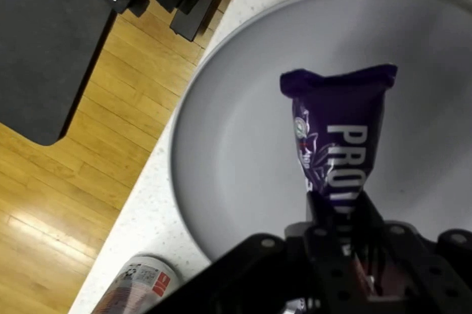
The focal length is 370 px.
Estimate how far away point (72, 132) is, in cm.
128.3
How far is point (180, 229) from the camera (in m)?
0.323
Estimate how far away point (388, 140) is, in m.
0.264
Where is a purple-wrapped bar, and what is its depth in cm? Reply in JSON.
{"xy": [340, 119], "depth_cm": 13.4}
